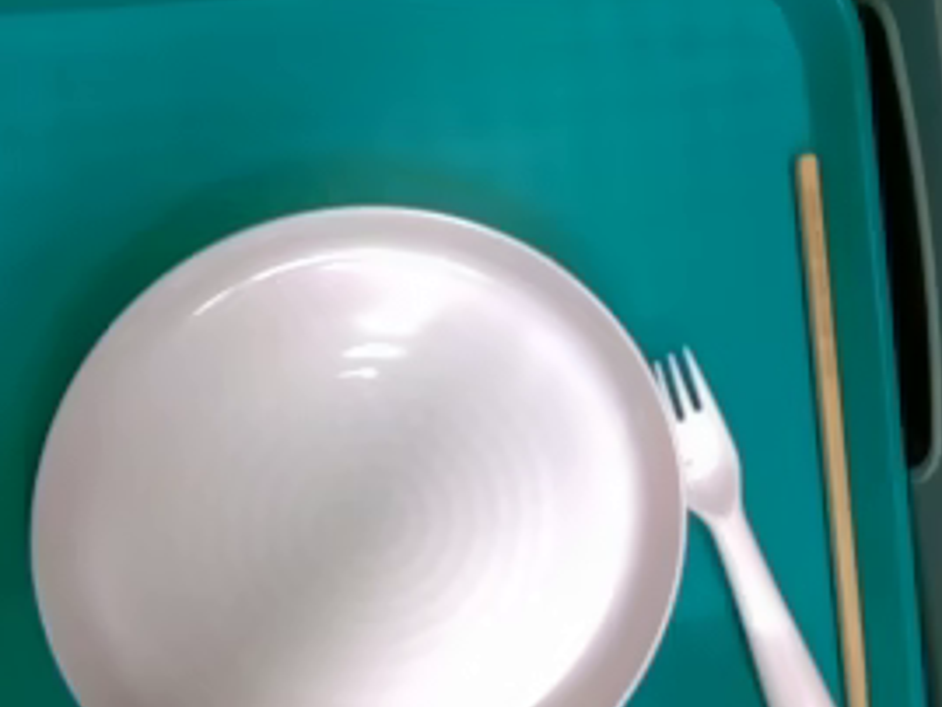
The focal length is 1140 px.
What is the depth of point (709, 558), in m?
0.372
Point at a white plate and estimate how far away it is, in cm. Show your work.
Pixel: (365, 519)
Opposite edges: (33, 526), (684, 526)
Size in the image = 684 − 33 = 651 px
True size ≈ 18.6 cm
Distance from the camera = focal length × true size ÷ size in the image = 1140 × 18.6 ÷ 651 = 32.6 cm
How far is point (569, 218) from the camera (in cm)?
35.5
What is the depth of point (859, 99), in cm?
35.9
